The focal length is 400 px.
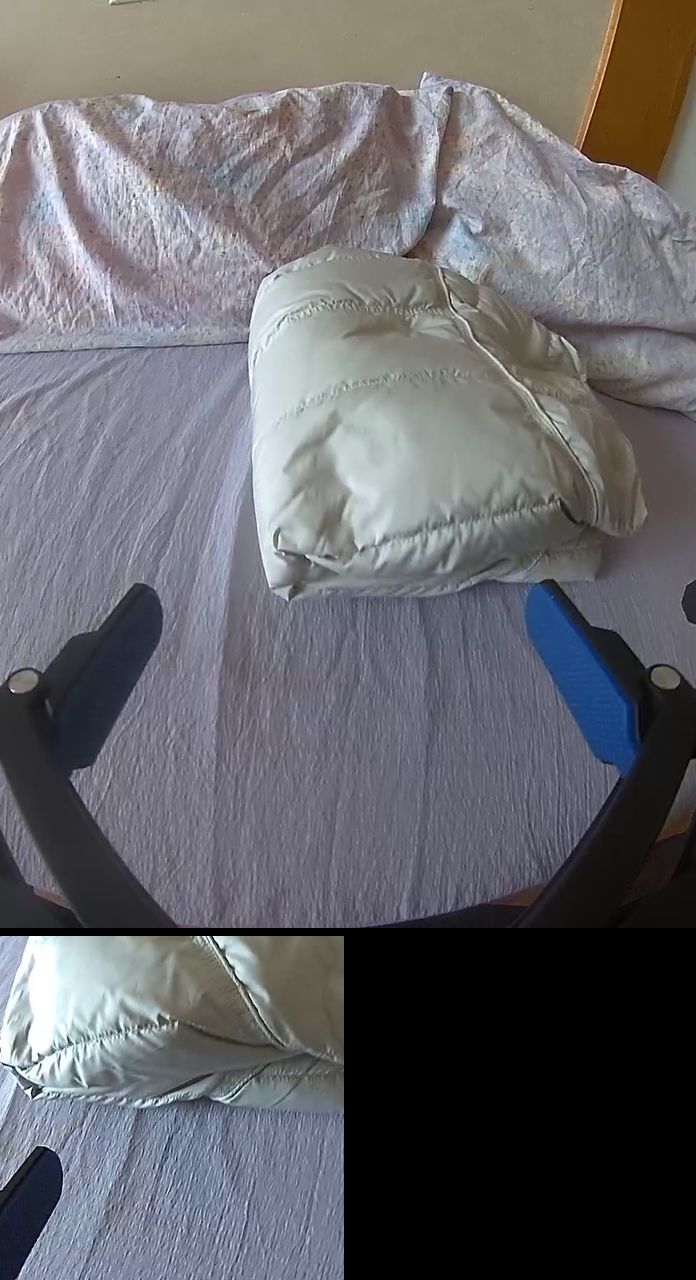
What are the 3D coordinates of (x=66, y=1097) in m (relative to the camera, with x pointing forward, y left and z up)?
(0.324, 0.087, 0.007)

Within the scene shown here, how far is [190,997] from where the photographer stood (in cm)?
19.2

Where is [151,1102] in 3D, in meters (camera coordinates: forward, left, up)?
(0.278, 0.014, 0.003)

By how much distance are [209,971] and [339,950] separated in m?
0.07

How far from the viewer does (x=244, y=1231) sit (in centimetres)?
24.0

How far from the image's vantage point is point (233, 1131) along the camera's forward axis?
0.885 ft

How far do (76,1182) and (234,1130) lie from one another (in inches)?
4.75

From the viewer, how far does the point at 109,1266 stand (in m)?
0.26

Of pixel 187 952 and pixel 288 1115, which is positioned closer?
pixel 187 952

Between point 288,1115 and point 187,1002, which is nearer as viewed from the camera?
point 187,1002

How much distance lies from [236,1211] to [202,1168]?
37 mm

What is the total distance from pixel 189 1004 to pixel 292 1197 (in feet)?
0.44

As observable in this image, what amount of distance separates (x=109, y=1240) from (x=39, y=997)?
0.17m

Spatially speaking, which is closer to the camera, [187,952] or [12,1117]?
[187,952]

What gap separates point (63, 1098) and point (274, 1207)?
0.612ft

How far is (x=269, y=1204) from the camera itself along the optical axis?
24.1 cm

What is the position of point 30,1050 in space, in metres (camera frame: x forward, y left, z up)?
(0.257, 0.095, 0.035)

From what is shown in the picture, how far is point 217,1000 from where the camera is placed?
191mm

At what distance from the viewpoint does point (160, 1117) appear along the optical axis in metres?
0.29

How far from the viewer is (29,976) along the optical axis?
26.2 centimetres

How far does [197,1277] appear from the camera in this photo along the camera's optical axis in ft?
0.78
